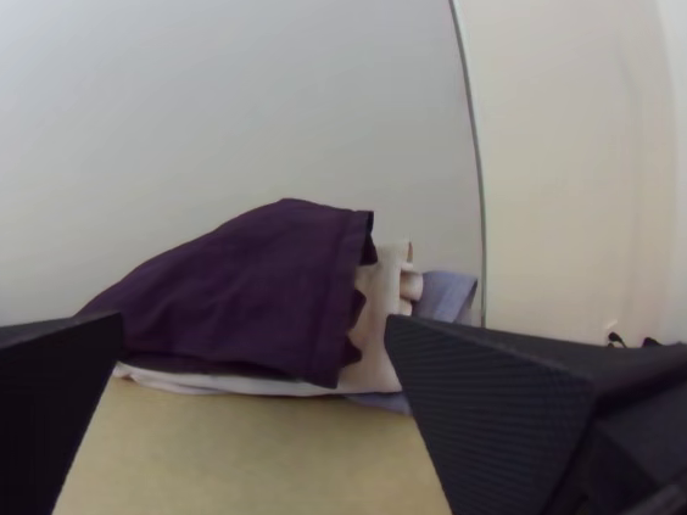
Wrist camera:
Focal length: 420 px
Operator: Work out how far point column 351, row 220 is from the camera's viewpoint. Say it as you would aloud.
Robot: thirty-three centimetres
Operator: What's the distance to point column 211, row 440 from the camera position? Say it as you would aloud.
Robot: twenty-eight centimetres
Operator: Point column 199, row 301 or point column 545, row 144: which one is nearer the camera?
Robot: point column 199, row 301
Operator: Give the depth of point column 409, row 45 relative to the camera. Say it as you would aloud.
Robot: sixty-eight centimetres
